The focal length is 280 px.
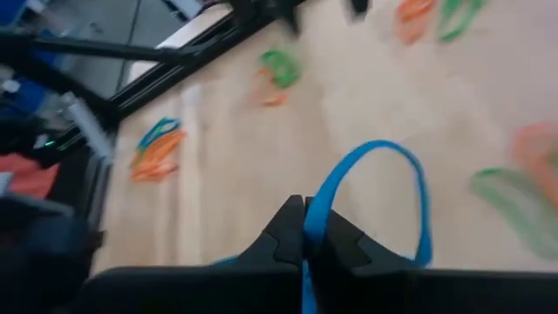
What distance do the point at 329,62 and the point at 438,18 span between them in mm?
131

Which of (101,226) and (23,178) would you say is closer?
(101,226)

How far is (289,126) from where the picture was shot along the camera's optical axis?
1.184 feet

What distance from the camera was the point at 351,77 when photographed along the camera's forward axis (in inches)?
13.53

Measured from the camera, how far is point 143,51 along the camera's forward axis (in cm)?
49.5

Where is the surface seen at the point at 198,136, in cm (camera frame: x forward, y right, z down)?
(44.7, -12.8, -3.4)

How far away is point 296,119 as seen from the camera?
360 mm

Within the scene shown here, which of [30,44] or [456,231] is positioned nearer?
[456,231]

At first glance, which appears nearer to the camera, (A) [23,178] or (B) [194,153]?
(B) [194,153]

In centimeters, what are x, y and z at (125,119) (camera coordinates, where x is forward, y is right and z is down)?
(60.2, -33.0, -8.4)

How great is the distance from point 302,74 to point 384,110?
135 mm

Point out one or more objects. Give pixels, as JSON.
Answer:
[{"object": "blue rubber band", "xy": [375, 201]}]

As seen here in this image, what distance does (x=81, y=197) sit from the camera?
2.139 meters

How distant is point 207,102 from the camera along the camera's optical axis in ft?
1.559

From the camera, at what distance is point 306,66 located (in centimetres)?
39.2

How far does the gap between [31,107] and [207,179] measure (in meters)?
3.356

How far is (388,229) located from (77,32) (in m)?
4.868

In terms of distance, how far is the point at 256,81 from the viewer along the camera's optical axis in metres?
0.433
